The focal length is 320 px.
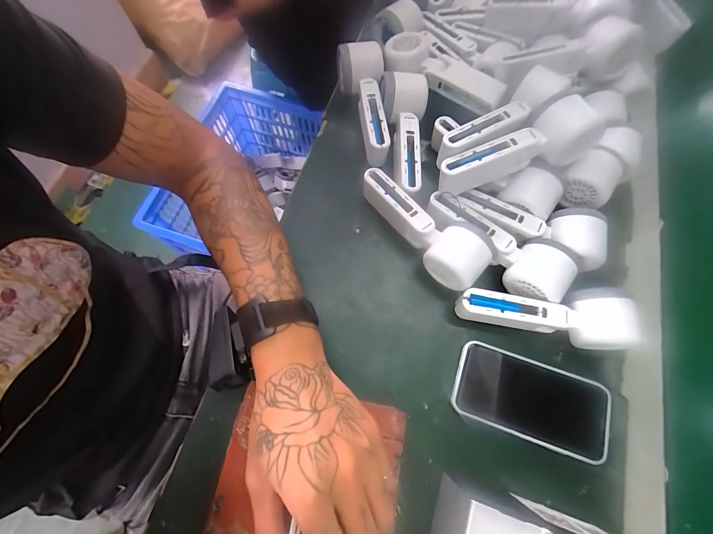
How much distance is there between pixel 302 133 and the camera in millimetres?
927

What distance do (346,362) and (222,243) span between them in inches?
6.84

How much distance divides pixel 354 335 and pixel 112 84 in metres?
0.300

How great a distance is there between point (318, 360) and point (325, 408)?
4.5cm

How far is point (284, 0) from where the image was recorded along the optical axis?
57.7 cm

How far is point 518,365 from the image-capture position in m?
0.332

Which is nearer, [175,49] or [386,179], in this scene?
[386,179]

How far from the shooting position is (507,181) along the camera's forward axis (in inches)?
14.27

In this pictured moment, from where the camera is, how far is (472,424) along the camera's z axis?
1.011 ft

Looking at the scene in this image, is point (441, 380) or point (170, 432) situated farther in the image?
point (170, 432)

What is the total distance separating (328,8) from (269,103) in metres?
0.386

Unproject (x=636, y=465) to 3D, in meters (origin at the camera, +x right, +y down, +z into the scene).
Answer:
(0.268, 0.190, 0.304)

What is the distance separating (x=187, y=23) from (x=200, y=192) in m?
1.340

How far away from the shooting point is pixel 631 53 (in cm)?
36.8

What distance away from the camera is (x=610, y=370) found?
0.330 meters

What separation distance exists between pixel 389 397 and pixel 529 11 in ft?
1.670

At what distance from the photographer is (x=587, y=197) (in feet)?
1.170

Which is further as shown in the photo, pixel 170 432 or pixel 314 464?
pixel 170 432

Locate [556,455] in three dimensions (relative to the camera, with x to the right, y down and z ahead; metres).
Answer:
(0.193, 0.182, 0.307)

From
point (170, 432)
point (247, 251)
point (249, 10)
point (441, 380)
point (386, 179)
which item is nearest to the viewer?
point (247, 251)

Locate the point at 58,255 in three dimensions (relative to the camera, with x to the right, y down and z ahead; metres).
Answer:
(-0.239, -0.009, 0.255)

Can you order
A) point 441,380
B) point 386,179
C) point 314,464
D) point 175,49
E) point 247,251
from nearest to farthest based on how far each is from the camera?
point 314,464 → point 247,251 → point 441,380 → point 386,179 → point 175,49

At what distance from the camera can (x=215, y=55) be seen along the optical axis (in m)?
1.232
